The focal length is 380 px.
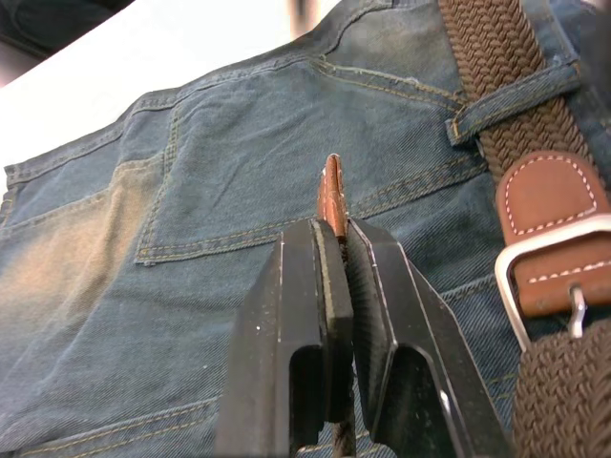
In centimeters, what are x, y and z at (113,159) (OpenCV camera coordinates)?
(-16.9, -5.9, 33.2)

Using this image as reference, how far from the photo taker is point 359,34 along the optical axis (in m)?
0.247

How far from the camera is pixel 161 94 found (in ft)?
1.085

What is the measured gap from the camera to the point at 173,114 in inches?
12.24

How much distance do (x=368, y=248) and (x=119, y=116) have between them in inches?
14.13

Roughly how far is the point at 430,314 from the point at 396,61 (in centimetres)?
19.1

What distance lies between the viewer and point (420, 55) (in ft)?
0.675

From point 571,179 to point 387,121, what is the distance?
0.316 feet

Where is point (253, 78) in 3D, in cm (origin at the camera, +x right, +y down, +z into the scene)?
(-3.9, -11.4, 28.9)

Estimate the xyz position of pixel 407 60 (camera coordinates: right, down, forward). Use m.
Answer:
(0.058, -0.094, 0.210)

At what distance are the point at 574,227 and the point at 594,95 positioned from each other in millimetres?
57

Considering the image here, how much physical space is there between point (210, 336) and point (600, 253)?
0.164 meters

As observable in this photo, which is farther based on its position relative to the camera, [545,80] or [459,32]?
[459,32]

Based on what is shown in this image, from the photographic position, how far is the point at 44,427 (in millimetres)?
185

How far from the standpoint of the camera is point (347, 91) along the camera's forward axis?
9.33 inches

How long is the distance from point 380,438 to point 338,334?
0.82 inches

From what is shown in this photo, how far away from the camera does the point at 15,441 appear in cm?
18.5

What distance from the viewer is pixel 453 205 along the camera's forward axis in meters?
0.161

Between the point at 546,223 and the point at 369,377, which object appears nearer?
the point at 369,377

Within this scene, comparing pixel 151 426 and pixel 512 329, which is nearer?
pixel 512 329

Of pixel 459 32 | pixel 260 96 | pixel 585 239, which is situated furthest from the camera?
pixel 260 96

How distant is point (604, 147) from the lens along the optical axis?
132 mm

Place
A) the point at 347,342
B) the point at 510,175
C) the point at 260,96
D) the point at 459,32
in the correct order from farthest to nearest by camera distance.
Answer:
the point at 260,96 > the point at 459,32 > the point at 510,175 > the point at 347,342
